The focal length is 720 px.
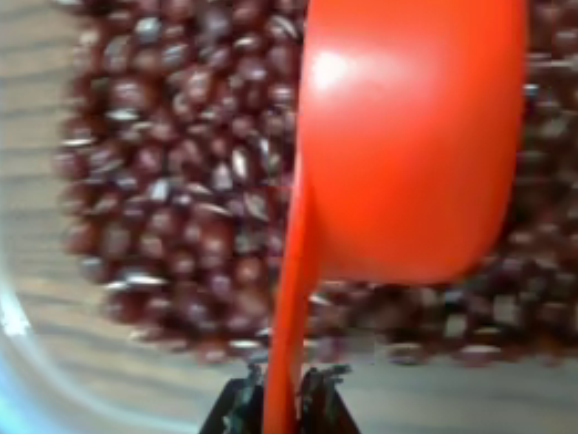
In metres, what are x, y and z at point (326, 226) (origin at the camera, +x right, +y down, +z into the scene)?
(0.005, 0.001, 0.092)

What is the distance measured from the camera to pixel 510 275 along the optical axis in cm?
12.9

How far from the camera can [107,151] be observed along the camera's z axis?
0.134 m

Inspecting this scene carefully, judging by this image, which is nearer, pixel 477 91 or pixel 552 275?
pixel 477 91

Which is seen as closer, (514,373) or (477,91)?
(477,91)

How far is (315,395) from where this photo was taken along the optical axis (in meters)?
0.087

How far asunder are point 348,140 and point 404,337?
0.058 metres

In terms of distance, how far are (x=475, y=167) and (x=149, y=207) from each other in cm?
6.6

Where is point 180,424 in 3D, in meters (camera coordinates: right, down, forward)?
(-0.027, 0.052, 0.187)

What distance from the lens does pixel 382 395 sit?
17.1cm

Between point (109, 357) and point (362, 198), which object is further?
point (109, 357)

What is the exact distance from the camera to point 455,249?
9.3 centimetres

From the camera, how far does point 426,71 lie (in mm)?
86

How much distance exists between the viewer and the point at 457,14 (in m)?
0.087

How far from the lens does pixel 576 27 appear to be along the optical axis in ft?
0.398

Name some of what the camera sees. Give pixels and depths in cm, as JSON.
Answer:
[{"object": "beans", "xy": [169, 140], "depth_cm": 13.1}, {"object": "red-orange scoop", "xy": [413, 94], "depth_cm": 8.6}]

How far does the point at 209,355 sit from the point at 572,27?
0.088 metres
